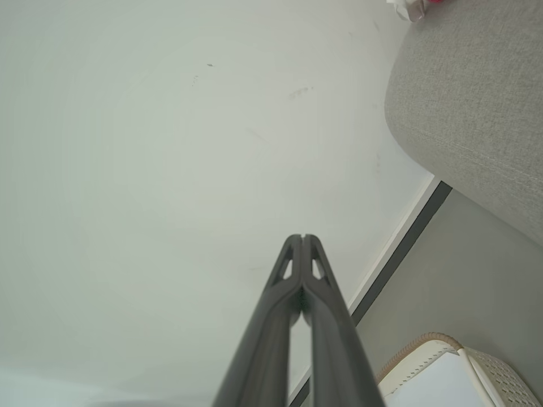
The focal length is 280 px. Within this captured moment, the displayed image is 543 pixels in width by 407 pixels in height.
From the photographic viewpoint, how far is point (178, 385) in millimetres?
870

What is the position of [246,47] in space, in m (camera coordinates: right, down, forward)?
(-0.044, -0.273, 0.508)

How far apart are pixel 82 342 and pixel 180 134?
26.38 inches

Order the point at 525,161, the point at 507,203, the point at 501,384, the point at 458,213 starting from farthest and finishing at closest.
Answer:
the point at 458,213 → the point at 501,384 → the point at 507,203 → the point at 525,161

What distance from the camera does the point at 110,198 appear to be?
62.0 centimetres

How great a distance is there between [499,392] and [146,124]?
69.6 cm

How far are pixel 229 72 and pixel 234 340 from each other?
695 mm

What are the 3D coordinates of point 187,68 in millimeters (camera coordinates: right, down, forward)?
(-148, -240, 523)

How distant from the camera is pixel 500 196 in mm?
203

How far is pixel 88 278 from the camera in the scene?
701mm

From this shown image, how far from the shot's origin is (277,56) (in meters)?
0.51

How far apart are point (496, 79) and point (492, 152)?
55 mm

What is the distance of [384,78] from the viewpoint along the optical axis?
20.61 inches

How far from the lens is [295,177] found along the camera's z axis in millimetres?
602

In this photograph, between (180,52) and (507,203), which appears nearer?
(507,203)

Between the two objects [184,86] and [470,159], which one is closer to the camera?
[470,159]

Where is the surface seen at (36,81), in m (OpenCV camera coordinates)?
(-0.414, -0.216, 0.530)

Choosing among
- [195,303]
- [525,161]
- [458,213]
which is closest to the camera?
[525,161]

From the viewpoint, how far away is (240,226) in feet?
2.12

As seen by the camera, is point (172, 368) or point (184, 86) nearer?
point (184, 86)

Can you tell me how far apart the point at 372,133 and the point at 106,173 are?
0.55 m

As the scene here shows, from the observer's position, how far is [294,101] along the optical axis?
542mm

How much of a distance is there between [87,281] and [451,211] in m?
0.90
